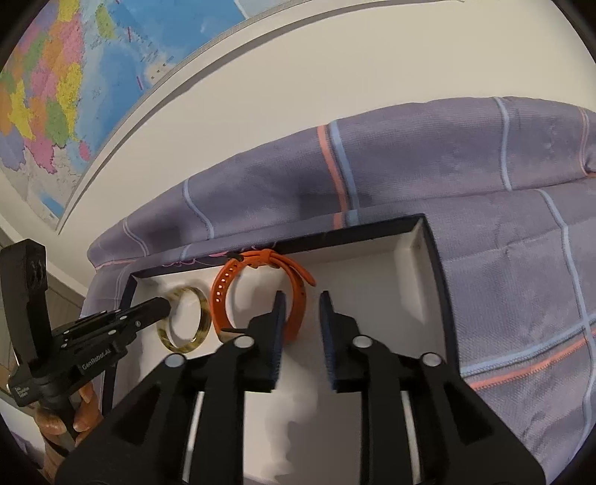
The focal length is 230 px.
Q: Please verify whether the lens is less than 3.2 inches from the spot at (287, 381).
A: No.
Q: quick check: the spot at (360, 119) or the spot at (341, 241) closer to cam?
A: The spot at (341, 241).
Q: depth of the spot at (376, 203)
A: About 8.0 inches.
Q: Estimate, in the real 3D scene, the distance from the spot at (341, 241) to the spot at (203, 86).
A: About 6.9 inches.
